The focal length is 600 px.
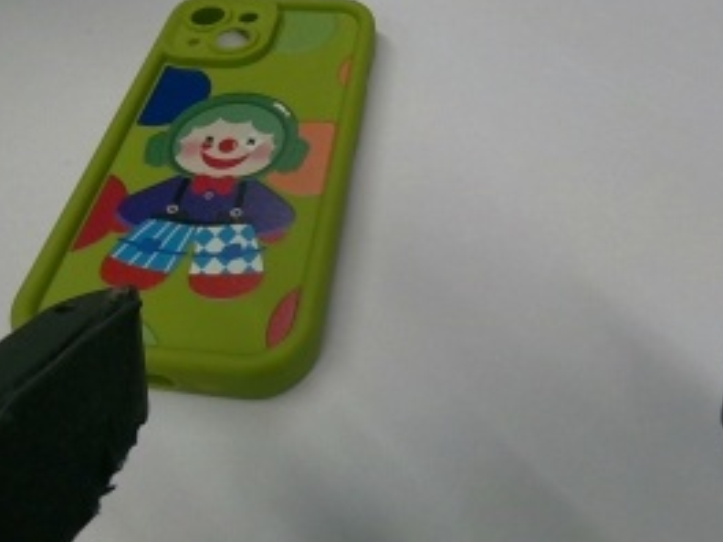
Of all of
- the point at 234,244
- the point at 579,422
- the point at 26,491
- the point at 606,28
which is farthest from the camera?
the point at 606,28

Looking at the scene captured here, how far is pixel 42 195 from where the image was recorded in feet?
0.607

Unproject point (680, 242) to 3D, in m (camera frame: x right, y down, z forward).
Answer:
(0.088, -0.008, 0.161)

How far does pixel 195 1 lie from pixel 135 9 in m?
0.040

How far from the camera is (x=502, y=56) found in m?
0.213

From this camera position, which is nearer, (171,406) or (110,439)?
(110,439)

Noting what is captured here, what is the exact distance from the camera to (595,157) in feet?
0.595

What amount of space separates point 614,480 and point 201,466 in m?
0.090

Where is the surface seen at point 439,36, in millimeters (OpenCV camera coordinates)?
(29, -88, 221)

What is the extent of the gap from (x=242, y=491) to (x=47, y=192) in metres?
0.116

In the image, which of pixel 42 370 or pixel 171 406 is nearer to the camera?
pixel 42 370

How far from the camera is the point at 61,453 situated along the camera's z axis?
0.068m

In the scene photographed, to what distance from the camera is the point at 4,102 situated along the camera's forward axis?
0.213m

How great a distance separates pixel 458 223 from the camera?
16.9 centimetres

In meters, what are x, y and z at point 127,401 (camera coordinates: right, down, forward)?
(-0.031, 0.017, 0.081)

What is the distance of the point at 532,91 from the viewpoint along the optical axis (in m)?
0.200

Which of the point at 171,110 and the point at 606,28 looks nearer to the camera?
the point at 171,110

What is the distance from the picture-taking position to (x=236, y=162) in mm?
173

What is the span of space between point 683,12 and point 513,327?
0.160m

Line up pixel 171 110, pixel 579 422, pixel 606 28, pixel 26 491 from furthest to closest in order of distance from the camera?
pixel 606 28
pixel 171 110
pixel 579 422
pixel 26 491

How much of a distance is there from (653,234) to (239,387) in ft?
0.387

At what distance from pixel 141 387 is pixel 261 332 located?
0.057 m

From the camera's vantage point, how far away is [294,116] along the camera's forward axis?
0.600 ft
